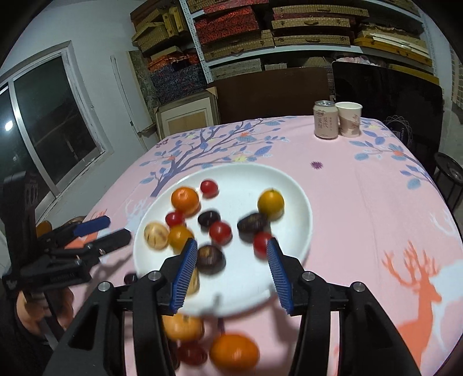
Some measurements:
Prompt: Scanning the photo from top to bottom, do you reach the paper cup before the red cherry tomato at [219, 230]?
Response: yes

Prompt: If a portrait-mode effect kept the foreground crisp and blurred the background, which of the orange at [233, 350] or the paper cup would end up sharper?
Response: the orange

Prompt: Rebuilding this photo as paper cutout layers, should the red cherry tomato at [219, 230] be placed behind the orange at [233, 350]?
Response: yes

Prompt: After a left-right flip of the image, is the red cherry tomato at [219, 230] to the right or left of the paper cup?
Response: right

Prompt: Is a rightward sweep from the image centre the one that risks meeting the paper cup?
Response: yes

